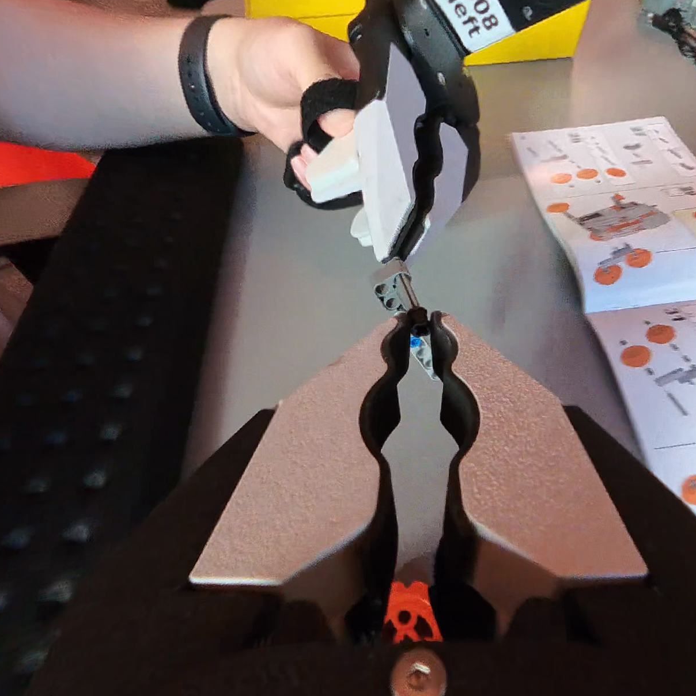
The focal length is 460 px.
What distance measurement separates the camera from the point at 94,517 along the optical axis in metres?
0.206

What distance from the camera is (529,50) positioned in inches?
15.77

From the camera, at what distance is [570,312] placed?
0.804ft

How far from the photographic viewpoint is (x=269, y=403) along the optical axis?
0.809 ft

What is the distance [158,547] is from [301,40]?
252mm

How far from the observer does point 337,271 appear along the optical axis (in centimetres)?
29.4

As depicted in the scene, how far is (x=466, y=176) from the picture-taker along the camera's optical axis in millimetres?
229

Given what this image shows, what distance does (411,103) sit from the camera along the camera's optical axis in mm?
202

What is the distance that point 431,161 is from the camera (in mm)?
215

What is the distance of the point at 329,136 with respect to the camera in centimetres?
23.0

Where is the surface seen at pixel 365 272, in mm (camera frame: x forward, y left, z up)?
(290, -15, 47)

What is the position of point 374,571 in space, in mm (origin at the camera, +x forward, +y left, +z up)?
(75, -5, -36)

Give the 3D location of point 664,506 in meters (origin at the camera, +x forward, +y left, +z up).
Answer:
(0.066, -0.051, -0.025)

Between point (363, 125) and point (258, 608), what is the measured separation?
17.9 centimetres
